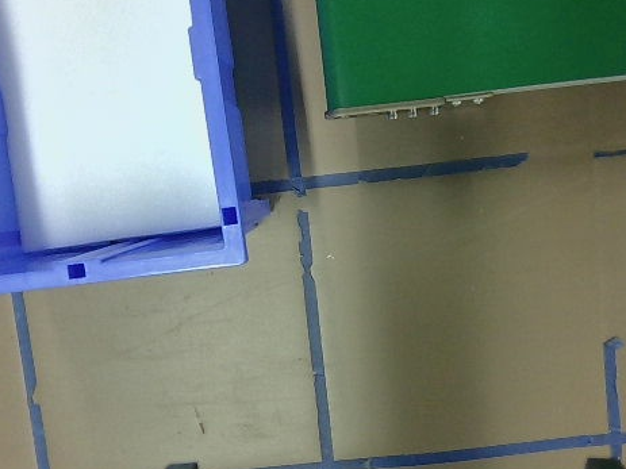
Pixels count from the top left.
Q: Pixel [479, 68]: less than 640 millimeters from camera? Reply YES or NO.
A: YES
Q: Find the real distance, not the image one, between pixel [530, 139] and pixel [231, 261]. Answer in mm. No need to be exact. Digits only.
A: 262
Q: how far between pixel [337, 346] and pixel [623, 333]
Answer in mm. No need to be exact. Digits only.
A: 236
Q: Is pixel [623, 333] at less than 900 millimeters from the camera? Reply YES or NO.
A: YES
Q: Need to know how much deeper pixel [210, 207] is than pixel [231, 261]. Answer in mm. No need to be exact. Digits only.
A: 102
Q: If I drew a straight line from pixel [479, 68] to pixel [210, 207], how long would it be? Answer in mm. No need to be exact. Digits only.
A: 224
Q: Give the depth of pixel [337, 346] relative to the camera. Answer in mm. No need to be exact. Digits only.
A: 520
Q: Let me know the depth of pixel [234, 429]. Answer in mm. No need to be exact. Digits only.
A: 533
